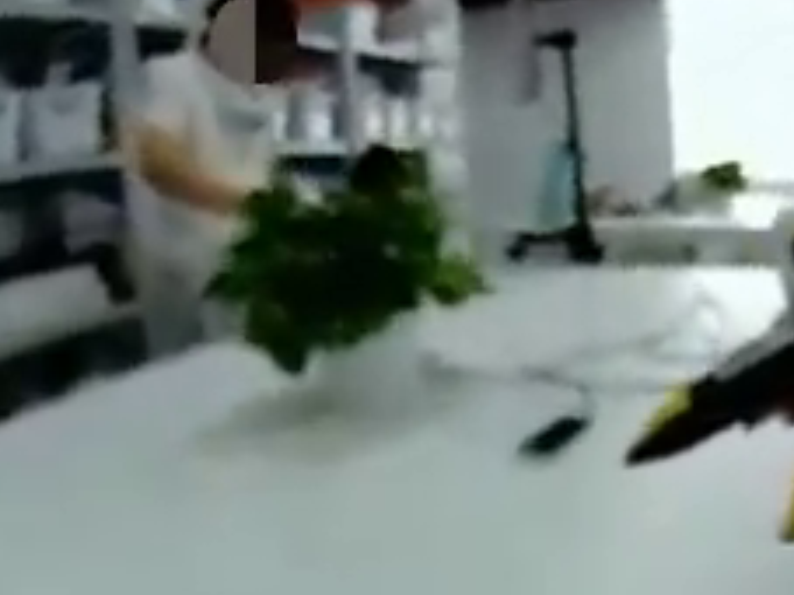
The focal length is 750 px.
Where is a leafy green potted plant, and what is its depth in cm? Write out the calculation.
Location: (344, 264)
Edge pixels: (245, 335), (444, 233)
Size in the image = sqrt((444 - 245)^2 + (335 - 233)^2) = 224 px
True size: about 28.5 cm
Depth = focal length * true size / size in the image = 750 * 28.5 / 224 = 95.4 cm
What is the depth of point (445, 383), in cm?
107.1
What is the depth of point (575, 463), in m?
0.753
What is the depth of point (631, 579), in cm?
53.5
